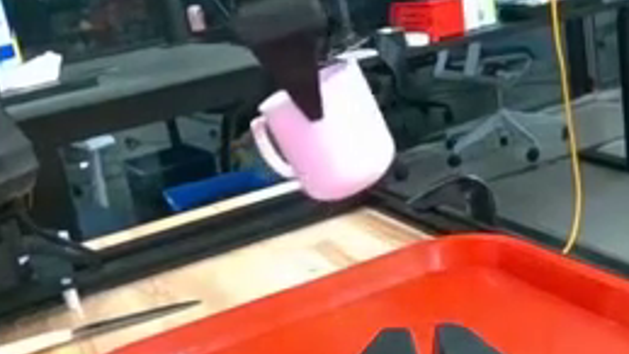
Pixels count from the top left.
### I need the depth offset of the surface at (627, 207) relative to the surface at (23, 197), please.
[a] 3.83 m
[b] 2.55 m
[b]

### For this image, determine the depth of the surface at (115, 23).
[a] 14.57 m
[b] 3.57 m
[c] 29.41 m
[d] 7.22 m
[b]

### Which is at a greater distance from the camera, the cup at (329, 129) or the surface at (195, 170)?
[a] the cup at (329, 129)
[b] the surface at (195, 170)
[b]

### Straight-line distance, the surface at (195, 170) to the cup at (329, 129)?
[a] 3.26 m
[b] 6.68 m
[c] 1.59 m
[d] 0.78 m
[a]

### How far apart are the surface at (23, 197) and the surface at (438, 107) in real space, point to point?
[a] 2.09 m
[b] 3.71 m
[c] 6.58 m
[b]

